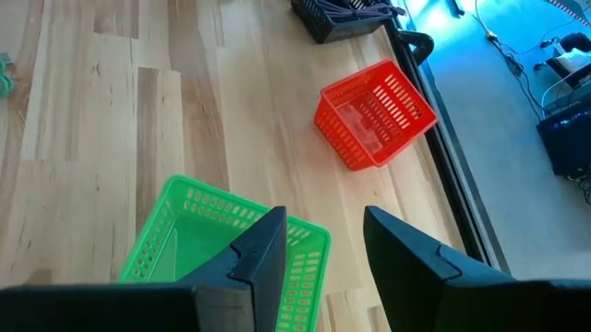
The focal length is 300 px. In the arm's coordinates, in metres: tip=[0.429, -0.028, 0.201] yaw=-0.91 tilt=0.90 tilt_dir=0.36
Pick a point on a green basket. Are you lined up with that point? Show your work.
Green basket: pixel (196, 234)
Going straight down, the gripper lands at: (234, 283)
Gap right in the image ≈ -0.041 m
Gap up in the image ≈ 0.041 m
Image right, in the arm's axes = (cos(yaw), sin(yaw)) = (cos(-0.91), sin(-0.91)) = (0.614, -0.790)
Image up, in the arm's axes = (-sin(yaw), cos(yaw)) = (0.790, 0.614)
Move = gap right × image right + gap up × image up = -0.041 × (0.614, -0.790) + 0.041 × (0.790, 0.614) = (0.007, 0.058) m
Goal = tip + move = (0.429, -0.028) + (0.007, 0.058) = (0.436, 0.030) m
Length of the move = √(0.007² + 0.058²) = 0.058 m
Lined up (within 0.02 m)? 0.058 ≥ 0.02, so no
